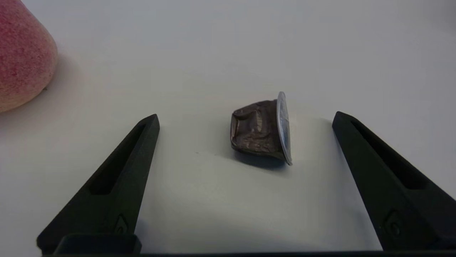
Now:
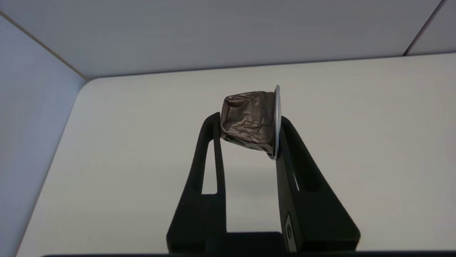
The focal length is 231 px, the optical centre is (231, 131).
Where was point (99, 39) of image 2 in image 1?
out of view
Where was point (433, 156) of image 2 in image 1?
out of view
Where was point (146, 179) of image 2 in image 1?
out of view
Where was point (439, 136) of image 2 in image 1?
out of view
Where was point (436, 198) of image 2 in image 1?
[257, 23]
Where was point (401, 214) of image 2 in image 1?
[213, 28]
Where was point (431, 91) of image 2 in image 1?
out of view
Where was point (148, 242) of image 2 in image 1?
out of view
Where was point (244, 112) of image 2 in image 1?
moved
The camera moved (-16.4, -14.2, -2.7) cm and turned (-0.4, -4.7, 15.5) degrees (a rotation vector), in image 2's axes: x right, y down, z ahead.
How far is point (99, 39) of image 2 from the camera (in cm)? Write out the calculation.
Same point in image 1: out of view, so can't triangulate
Depth ≈ 25.6 cm
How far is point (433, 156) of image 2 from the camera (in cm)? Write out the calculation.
Same point in image 1: out of view, so can't triangulate
Depth ≈ 20.8 cm
